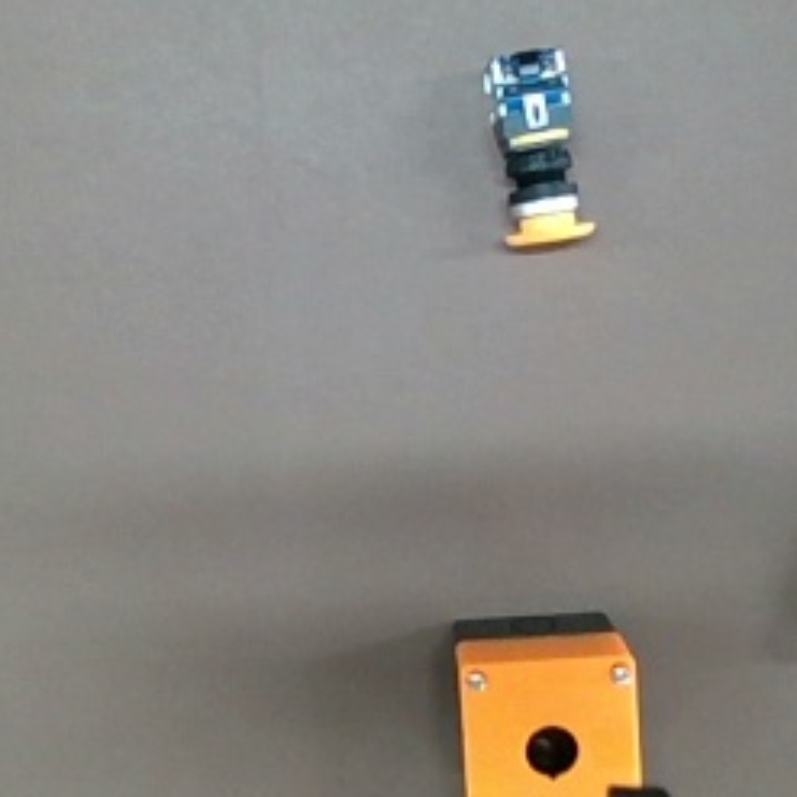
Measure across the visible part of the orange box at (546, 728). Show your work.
Actual size ≈ 7.1 cm
Endpoints: (462, 733), (636, 724)
Apparent size = √((636 − 462)² + (733 − 724)²) = 174 px
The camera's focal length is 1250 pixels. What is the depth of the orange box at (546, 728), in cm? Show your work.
Depth = focal length × actual size / apparent size = 1250 × 7.1 / 174 = 51.0 cm
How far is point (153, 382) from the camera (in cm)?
56.8
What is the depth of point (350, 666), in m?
0.576
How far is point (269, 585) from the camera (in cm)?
57.4
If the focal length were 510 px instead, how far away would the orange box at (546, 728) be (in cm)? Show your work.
Depth = focal length × actual size / apparent size = 510 × 7.1 / 174 = 20.8 cm
